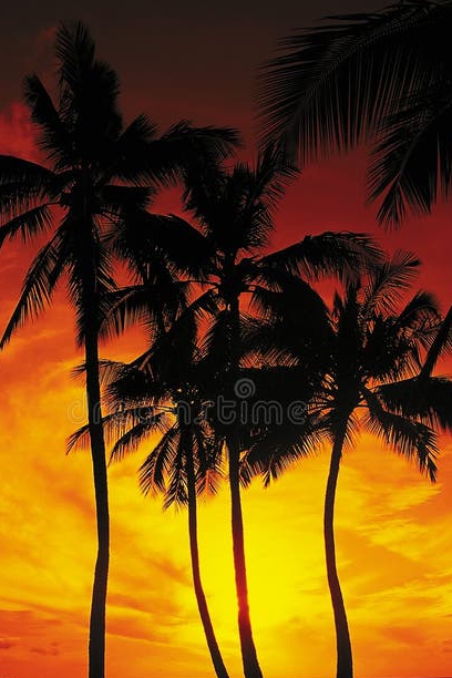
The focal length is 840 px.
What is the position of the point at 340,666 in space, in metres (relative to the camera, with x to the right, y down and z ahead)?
(3.13, 8.91, 22.36)

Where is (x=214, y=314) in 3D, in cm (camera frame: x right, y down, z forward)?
(-30, -63, 2164)

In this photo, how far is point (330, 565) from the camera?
23.1 metres

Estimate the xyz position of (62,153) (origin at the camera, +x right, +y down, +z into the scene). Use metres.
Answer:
(-3.77, -4.26, 19.52)

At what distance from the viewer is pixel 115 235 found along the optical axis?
67.0ft

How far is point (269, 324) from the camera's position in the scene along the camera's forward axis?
22.3m

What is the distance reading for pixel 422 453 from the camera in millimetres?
25491

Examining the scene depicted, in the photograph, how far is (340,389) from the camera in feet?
77.9

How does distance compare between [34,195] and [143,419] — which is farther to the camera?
[143,419]

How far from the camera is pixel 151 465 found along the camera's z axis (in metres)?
27.6

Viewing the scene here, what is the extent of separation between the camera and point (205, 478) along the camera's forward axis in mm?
28222

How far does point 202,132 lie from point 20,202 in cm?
455

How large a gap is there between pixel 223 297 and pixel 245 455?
634cm

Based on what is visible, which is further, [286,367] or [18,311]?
[286,367]

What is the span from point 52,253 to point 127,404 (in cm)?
825

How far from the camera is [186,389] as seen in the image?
2507 centimetres

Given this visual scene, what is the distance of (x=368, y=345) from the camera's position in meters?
23.5

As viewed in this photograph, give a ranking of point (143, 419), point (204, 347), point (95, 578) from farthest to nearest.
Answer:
1. point (143, 419)
2. point (204, 347)
3. point (95, 578)

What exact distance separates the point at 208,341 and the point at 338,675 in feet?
32.0

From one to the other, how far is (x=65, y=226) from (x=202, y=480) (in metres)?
12.0

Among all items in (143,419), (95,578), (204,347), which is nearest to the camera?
(95,578)

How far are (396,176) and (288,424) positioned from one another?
13577mm
